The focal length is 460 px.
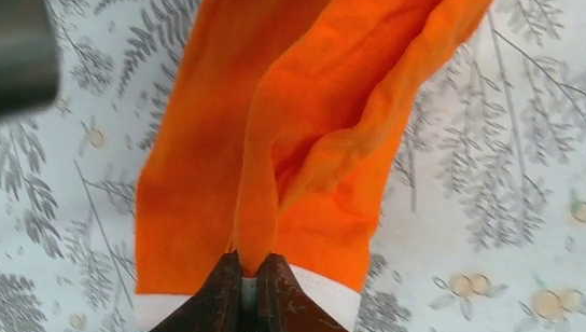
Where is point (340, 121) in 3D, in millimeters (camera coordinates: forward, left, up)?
(156, -15, 14)

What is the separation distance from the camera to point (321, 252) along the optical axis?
16.6cm

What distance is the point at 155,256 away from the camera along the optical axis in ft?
0.55

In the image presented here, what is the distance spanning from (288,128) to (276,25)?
67mm

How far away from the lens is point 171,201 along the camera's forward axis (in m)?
0.17

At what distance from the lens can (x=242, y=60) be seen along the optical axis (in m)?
0.20

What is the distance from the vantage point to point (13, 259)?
10.17 inches

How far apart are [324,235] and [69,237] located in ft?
0.53

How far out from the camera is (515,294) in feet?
0.68

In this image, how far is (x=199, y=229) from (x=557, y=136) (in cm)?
15.2

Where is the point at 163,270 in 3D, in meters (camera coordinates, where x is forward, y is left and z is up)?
(0.169, 0.049, -0.039)

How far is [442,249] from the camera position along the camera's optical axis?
21.3cm

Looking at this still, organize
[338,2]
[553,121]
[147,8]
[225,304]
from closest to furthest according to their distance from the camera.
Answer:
1. [225,304]
2. [338,2]
3. [553,121]
4. [147,8]

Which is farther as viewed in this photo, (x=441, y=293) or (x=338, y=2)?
(x=441, y=293)

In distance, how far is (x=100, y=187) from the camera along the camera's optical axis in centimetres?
24.3

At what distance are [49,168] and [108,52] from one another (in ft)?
0.24

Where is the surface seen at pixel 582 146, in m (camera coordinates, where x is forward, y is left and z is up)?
(0.199, -0.119, 0.008)

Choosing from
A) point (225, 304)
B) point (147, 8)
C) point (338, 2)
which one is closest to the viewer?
point (225, 304)

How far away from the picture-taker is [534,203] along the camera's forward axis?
0.20 m

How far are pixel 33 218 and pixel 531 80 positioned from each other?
26.0 centimetres

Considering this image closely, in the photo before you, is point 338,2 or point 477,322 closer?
point 338,2

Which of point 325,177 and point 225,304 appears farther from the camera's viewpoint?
point 325,177
